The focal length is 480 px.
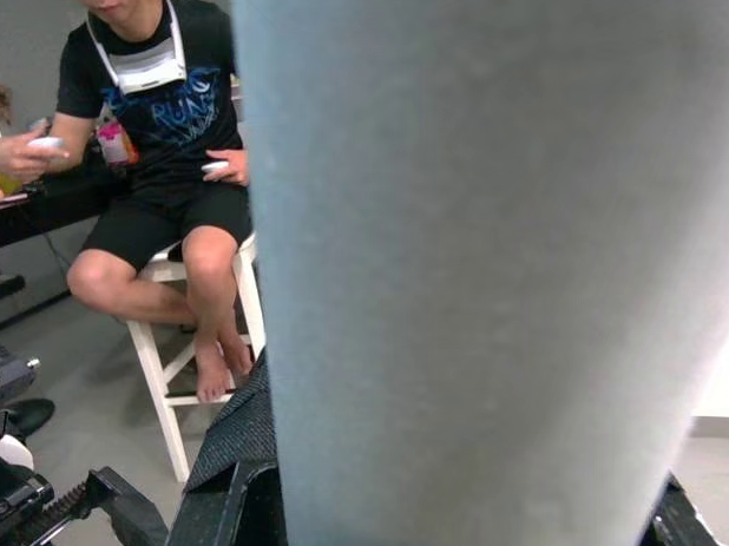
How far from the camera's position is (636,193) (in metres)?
0.046

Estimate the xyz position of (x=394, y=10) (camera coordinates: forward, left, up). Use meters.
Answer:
(0.043, -0.003, 0.024)

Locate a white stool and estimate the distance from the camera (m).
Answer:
(155,373), 1.195 m

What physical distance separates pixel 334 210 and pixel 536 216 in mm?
20

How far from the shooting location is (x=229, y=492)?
0.063m

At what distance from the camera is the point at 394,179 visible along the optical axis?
0.158 feet

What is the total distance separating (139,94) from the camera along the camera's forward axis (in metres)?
1.095

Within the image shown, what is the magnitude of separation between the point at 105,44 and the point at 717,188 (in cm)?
128.1

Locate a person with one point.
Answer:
[162, 146]

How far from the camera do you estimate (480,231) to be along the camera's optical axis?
4.7 cm

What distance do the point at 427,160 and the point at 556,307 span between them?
0.019 metres

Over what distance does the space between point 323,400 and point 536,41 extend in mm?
45

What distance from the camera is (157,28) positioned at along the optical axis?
1.042 meters

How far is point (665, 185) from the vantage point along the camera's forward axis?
45mm

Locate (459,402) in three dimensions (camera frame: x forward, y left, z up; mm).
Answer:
(52, -10, -14)

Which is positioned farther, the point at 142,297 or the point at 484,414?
the point at 142,297

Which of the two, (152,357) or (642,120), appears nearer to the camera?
(642,120)

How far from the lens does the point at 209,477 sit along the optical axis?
0.066 meters
